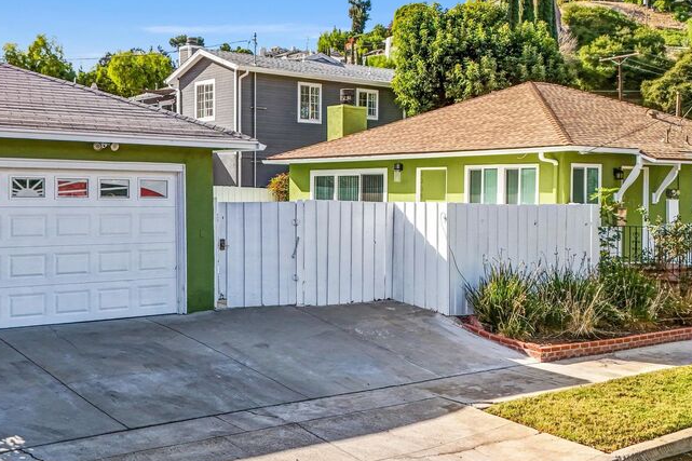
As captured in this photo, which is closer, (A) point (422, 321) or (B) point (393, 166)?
(A) point (422, 321)

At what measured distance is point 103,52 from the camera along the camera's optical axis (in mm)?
60186

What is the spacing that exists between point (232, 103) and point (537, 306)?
67.2ft

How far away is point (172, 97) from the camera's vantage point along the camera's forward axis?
1559 inches

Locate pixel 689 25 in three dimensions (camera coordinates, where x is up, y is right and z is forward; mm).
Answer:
(13952, 23357, 57834)

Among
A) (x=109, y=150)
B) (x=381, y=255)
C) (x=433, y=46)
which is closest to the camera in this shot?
(x=109, y=150)

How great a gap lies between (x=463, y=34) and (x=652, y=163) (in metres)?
16.0

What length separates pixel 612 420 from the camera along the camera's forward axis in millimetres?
8639

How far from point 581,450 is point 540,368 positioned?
3.54 meters

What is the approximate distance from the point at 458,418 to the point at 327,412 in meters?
1.39

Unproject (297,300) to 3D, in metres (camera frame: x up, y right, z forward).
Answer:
(-1.16, -0.81, 13.68)

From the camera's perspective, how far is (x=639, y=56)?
52.5 meters

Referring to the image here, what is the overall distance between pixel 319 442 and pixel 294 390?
5.90 feet

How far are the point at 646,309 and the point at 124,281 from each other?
8.51 m

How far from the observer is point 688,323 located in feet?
47.0

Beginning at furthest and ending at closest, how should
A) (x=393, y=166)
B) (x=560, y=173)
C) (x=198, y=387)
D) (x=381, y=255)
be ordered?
(x=393, y=166) > (x=560, y=173) > (x=381, y=255) > (x=198, y=387)

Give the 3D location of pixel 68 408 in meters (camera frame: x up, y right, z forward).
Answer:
(-1.83, -2.85, 8.36)

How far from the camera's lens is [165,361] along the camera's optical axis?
10.3 metres

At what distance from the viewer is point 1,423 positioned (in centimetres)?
777

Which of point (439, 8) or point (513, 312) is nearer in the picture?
point (513, 312)

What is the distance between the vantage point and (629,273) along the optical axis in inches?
569

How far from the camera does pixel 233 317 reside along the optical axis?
12.6 metres
